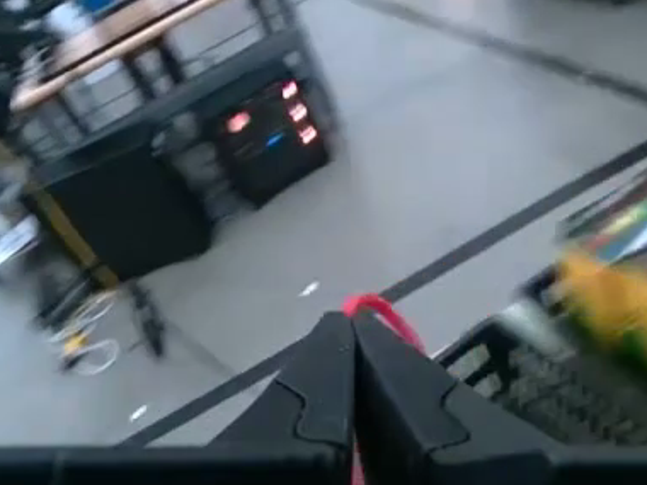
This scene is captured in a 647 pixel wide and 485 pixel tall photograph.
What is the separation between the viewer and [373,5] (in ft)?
12.703

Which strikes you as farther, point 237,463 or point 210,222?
point 210,222

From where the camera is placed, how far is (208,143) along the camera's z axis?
2.372 m

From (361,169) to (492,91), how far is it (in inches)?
27.81

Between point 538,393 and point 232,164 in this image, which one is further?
point 232,164

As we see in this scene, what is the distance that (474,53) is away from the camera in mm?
2855

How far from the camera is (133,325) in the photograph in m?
2.176

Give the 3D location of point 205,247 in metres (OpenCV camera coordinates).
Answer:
(-0.510, 0.022, 2.345)

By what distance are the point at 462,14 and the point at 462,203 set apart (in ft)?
5.625

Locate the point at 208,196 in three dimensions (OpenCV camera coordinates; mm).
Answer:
(-567, -225, 2684)

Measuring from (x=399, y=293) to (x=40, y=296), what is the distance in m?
1.738

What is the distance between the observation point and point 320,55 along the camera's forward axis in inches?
139.20

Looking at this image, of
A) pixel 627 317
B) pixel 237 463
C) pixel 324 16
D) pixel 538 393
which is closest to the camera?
pixel 237 463

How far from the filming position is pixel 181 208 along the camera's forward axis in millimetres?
2206

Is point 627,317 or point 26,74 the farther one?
point 26,74

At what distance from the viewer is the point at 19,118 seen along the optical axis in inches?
90.74

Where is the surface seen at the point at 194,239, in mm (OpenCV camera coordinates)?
(-545, -14, 2303)

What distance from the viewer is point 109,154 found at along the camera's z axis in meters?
2.060

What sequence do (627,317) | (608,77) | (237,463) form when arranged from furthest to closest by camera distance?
1. (608,77)
2. (627,317)
3. (237,463)

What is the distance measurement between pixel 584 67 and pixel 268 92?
1369mm

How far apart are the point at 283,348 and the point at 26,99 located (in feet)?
4.682

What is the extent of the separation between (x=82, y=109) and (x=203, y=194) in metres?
0.855

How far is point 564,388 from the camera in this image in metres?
0.292
